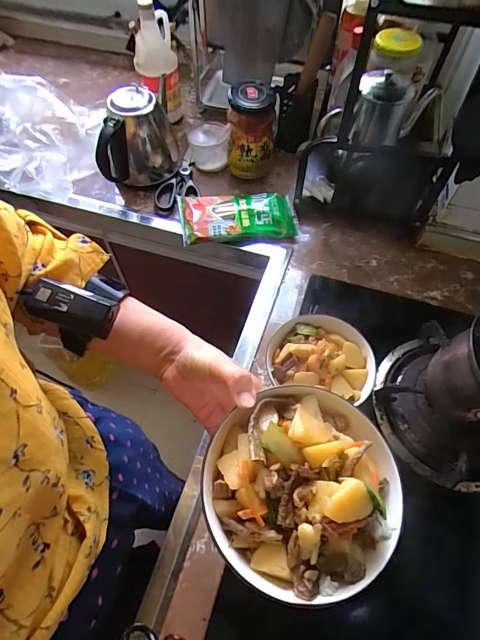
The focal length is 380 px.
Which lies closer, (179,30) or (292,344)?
(292,344)

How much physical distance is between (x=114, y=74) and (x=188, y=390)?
101.7 cm

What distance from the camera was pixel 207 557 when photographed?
0.45 m

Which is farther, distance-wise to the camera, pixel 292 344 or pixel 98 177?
pixel 98 177

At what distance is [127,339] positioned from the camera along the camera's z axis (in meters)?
0.36

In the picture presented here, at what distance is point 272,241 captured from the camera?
69.5 cm

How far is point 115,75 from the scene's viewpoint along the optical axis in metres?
1.02

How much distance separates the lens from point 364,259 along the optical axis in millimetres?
672

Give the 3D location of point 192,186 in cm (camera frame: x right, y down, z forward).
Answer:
(-9.3, -26.1, 74.9)

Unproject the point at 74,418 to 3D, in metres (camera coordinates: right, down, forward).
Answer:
(-0.175, 0.104, 0.406)

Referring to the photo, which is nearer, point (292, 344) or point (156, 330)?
point (156, 330)

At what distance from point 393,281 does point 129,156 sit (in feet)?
1.80

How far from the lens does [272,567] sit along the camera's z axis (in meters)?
0.27

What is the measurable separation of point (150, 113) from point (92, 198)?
19.4 cm

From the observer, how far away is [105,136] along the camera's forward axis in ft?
2.19

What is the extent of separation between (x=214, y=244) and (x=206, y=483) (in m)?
0.49

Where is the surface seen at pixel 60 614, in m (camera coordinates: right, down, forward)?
(-0.145, 0.237, 0.310)

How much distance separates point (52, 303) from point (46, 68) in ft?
3.41

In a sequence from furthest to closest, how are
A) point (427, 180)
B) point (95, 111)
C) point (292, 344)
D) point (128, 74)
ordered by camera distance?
point (128, 74), point (95, 111), point (427, 180), point (292, 344)

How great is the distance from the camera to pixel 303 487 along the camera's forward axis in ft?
0.91

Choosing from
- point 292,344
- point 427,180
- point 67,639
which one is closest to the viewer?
point 67,639

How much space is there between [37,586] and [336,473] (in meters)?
0.24

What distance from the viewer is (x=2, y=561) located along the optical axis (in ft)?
0.78
